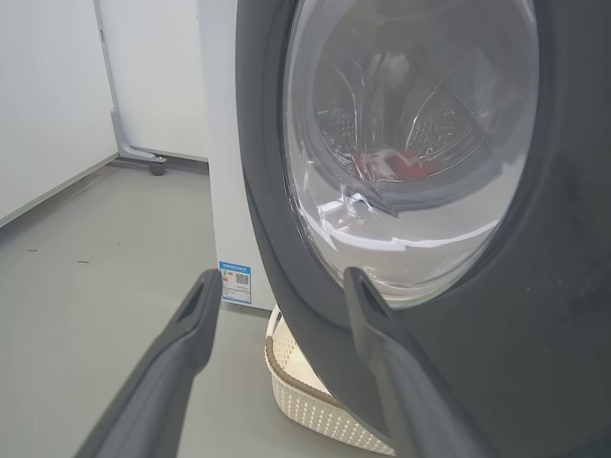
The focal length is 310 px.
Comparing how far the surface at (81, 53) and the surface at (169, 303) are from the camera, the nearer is the surface at (169, 303).
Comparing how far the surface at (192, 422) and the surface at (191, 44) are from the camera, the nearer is the surface at (192, 422).
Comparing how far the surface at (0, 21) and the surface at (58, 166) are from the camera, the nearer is the surface at (0, 21).
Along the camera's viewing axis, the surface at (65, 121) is 894 mm out.
